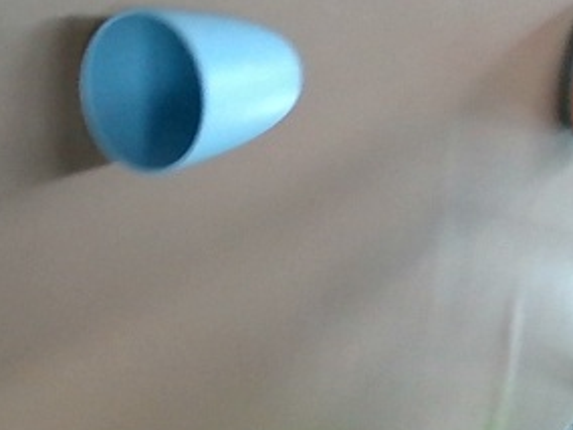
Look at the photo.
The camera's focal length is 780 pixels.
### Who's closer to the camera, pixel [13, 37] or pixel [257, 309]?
pixel [13, 37]

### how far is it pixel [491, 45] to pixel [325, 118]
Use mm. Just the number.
270

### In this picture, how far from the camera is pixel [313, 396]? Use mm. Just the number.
651

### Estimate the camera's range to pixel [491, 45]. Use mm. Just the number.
764

